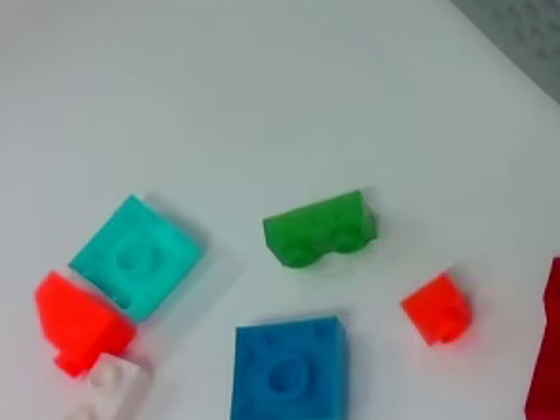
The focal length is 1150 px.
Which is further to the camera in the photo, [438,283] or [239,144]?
[239,144]

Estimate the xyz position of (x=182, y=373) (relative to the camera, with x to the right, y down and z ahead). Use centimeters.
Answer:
(-3.0, 5.0, 35.9)

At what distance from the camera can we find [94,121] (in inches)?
16.68

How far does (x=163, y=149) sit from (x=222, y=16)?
0.058 meters

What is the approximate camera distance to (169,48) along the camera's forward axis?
0.427 meters

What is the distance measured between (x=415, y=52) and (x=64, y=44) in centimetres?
14.5

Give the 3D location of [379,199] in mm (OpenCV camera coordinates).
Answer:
(31, -3, 362)

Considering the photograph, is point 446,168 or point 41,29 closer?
point 446,168

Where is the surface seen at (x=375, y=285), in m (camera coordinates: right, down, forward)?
(0.029, 0.023, 0.348)

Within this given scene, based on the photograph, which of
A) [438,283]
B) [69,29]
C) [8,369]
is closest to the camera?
[438,283]

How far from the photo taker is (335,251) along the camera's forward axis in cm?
35.4

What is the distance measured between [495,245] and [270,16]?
13.0 centimetres

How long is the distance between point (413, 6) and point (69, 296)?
150 millimetres

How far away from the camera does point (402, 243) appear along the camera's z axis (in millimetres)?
351

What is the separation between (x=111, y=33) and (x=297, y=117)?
0.095 m

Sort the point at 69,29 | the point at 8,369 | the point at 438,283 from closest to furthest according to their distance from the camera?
the point at 438,283, the point at 8,369, the point at 69,29

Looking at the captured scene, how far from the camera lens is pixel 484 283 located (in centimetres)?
33.5

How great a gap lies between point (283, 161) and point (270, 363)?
77 millimetres

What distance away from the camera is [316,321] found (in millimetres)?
337

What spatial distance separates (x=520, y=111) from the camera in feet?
1.174

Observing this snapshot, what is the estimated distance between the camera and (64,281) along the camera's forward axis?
37.2 cm

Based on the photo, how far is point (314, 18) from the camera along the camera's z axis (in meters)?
0.408

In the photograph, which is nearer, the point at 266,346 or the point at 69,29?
the point at 266,346
